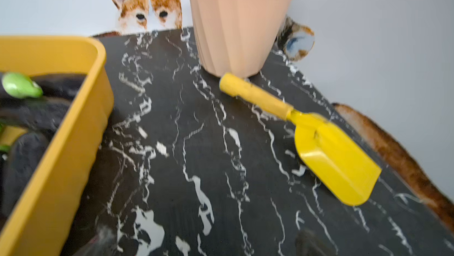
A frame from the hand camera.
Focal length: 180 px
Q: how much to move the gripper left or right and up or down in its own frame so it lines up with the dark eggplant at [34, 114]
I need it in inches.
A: left by 6.9 in, then up by 0.8 in
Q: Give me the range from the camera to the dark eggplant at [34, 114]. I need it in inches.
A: around 7.4 in
